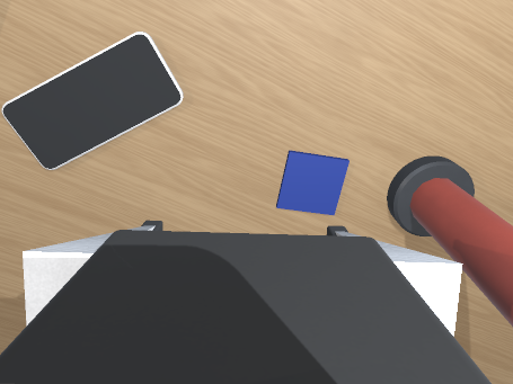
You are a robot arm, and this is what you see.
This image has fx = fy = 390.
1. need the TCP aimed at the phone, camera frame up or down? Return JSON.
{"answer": "up"}
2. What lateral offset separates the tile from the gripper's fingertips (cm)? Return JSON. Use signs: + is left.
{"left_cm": -6.7}
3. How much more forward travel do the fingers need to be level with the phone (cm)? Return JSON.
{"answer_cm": 21.0}
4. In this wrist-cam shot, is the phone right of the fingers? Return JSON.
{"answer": false}
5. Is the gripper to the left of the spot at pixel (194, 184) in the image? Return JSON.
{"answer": false}
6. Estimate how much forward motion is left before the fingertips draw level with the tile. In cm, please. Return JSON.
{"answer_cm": 24.5}
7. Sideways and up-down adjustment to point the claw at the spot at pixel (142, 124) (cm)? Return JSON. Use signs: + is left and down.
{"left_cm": 10.3, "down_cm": -2.2}
